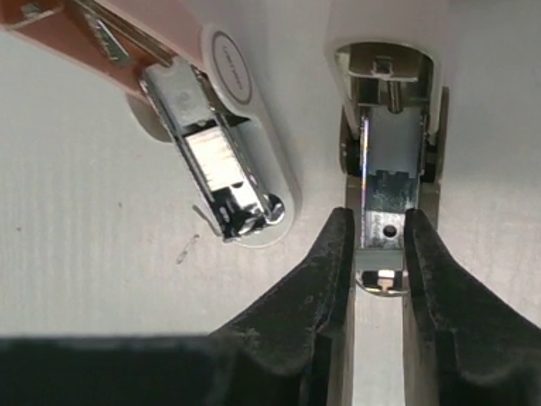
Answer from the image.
Guess how far the spot at pixel [98, 95] is from the lens. Use m. -> 0.194
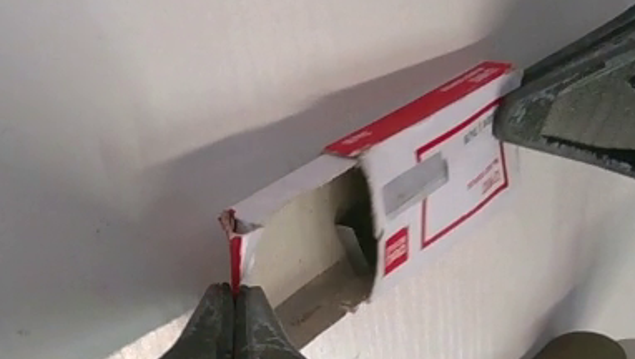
Guess how far the spot at pixel [39, 118] is from the lens. Use m. -> 0.120
